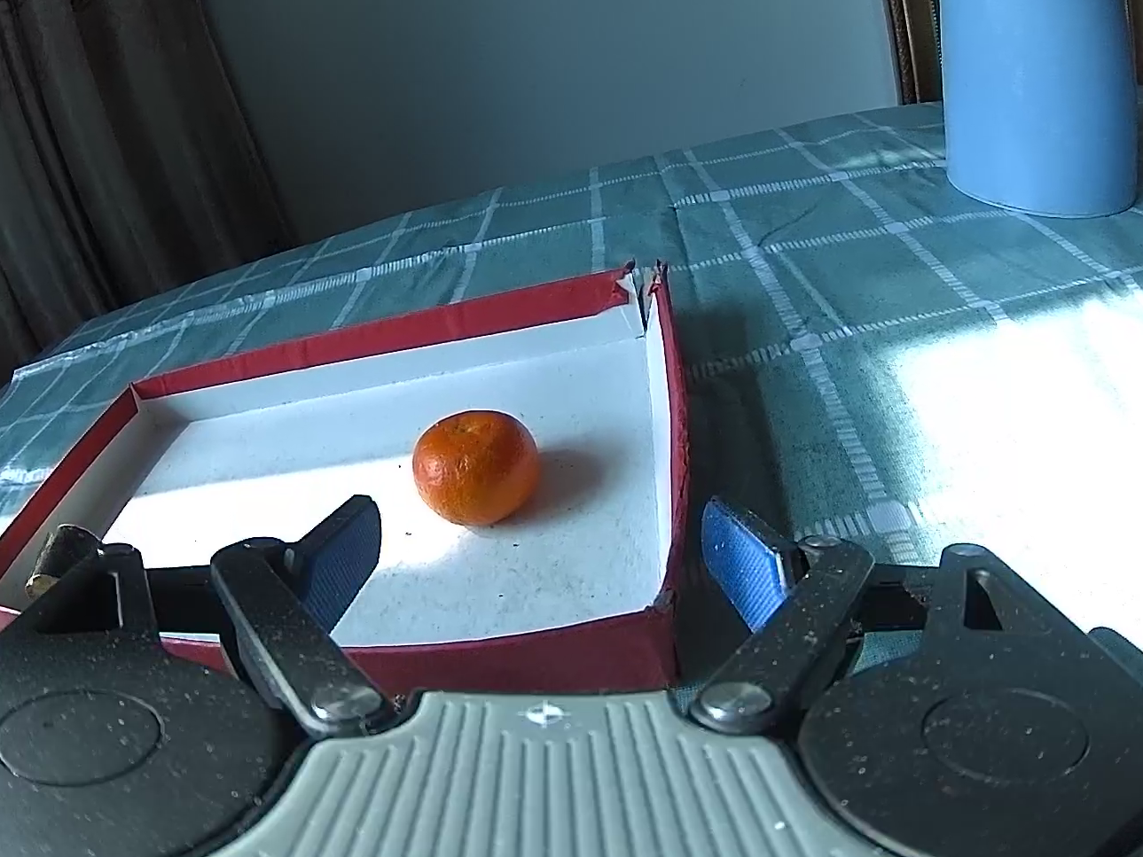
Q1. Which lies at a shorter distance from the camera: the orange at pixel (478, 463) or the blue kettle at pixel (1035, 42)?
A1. The orange is closer to the camera.

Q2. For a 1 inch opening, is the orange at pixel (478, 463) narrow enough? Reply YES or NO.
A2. NO.

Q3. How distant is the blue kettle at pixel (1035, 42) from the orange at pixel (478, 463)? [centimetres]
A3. Estimated: 37.7 centimetres.

